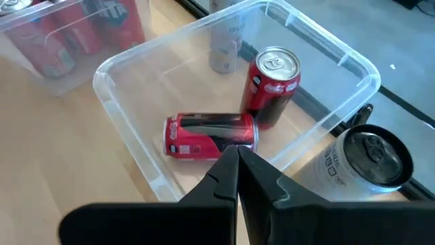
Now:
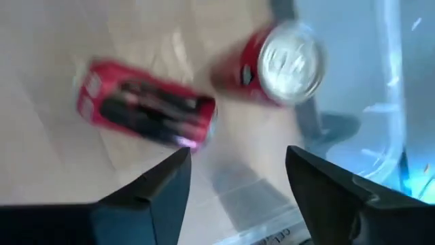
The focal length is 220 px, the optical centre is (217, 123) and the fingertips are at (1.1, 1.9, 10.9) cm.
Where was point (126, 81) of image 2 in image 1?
[189, 119]
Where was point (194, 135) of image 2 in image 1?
[246, 138]
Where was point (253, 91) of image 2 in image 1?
[265, 87]
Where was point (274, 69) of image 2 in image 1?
[269, 69]
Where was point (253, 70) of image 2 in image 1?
[258, 75]
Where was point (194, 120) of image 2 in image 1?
[242, 128]
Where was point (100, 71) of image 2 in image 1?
[173, 120]
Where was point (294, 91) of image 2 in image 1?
[288, 75]
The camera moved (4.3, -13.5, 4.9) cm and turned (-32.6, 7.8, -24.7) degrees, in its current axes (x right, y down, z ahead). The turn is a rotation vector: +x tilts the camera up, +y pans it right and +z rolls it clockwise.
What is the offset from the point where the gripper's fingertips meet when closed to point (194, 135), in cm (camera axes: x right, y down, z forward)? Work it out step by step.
Match in image 1: (246, 138)
Lens distortion: small
Corrected for the turn = (246, 138) rotated by (32.6, -7.8, 24.7) degrees = (237, 13)
Shift in y = 13 - 135 = -122 px
Pixels from centre = 13 - 123 = -110 px
Depth = (focal length * move down - pixels from centre * move ahead) / shift = (220 * (-13.5) - (-110) * 4.9) / (-122) = (-2970 - (-539)) / (-122) = -2431 / (-122) = 19.9 cm
Right of the camera = (x - centre x) * depth / focal length = (194 - 217) * 19.9 / 220 = -2.1 cm
Down from the camera = (y - centre y) * depth / focal length = (135 - 123) * 19.9 / 220 = 1.1 cm
Offset = (right, down, depth) - fingertips = (-2.1, 1.1, 19.9) - (1.1, 1.9, 10.9) = (-3.2, -0.8, 9.0) cm
Would the fingertips close on that exact spot? no
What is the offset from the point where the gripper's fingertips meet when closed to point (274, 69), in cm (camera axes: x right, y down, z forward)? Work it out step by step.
Match in image 1: (269, 69)
Lens distortion: small
Corrected for the turn = (269, 69) rotated by (32.6, -7.8, 24.7) degrees = (306, -62)
Shift in y = -62 - 69 = -131 px
Pixels from centre = -62 - 123 = -185 px
Depth = (focal length * move down - pixels from centre * move ahead) / shift = (220 * (-13.5) - (-185) * 4.9) / (-131) = (-2970 - (-906.5)) / (-131) = -2063.5 / (-131) = 15.8 cm
Right of the camera = (x - centre x) * depth / focal length = (274 - 217) * 15.8 / 220 = 4.1 cm
Down from the camera = (y - centre y) * depth / focal length = (69 - 123) * 15.8 / 220 = -3.9 cm
Offset = (right, down, depth) - fingertips = (4.1, -3.9, 15.8) - (1.1, 1.9, 10.9) = (3.0, -5.8, 4.9) cm
Would the fingertips close on that exact spot? no
